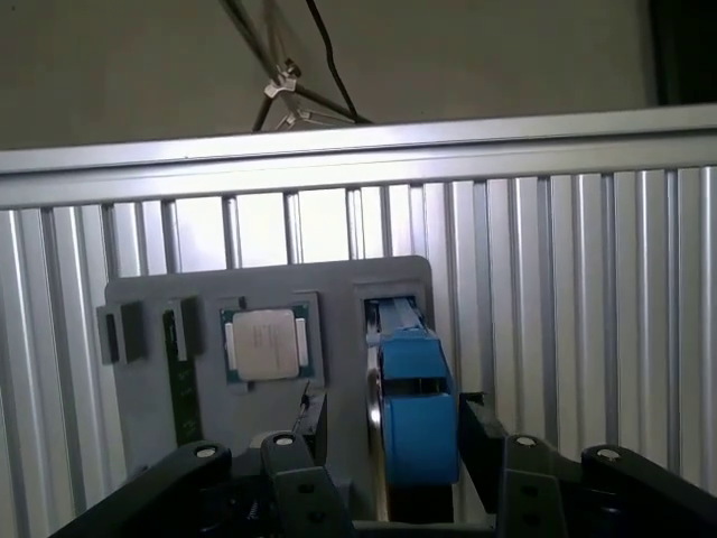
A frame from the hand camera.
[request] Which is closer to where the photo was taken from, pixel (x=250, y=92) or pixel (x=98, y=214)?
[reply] Pixel (x=98, y=214)
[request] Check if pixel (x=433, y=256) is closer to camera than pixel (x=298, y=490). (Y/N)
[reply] N
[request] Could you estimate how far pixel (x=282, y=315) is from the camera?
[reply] Approximately 263 millimeters
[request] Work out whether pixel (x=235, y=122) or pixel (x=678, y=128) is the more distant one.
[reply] Pixel (x=235, y=122)
